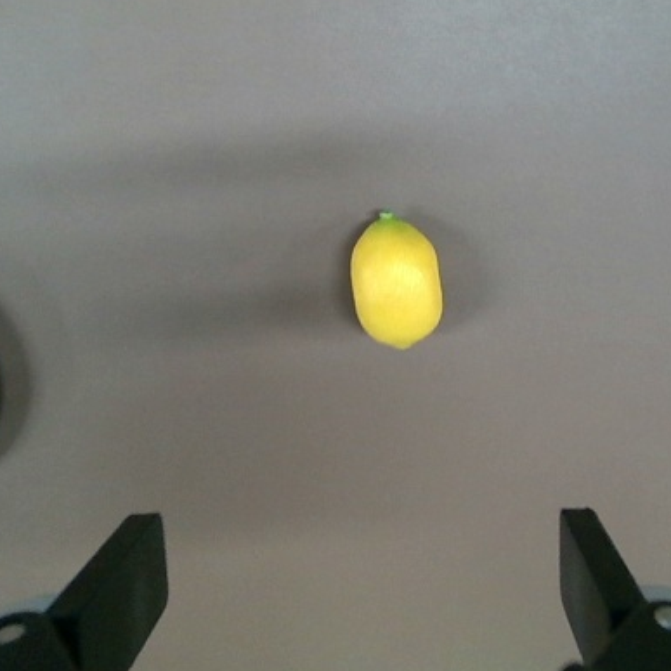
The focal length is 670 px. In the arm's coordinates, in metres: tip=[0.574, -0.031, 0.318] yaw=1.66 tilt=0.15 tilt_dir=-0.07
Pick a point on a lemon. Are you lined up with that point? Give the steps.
Lemon: pixel (394, 262)
Going straight down, the gripper lands at: (396, 255)
Gap right in the image ≈ -0.001 m
Gap up in the image ≈ -0.004 m
Image right, in the arm's axes = (cos(yaw), sin(yaw)) = (cos(1.66), sin(1.66)) = (-0.089, 0.996)
Image up, in the arm's axes = (-sin(yaw), cos(yaw)) = (-0.996, -0.089)
Move = gap right × image right + gap up × image up = -0.001 × (-0.089, 0.996) + (-0.004) × (-0.996, -0.089) = (0.004, -0.001) m
Target = tip + move = (0.574, -0.031) + (0.004, -0.001) = (0.578, -0.032) m
Distance to move = √(0.004² + (-0.001)²) = 0.004 m
Lined up (within 0.02 m)? 0.004 < 0.02, so yes
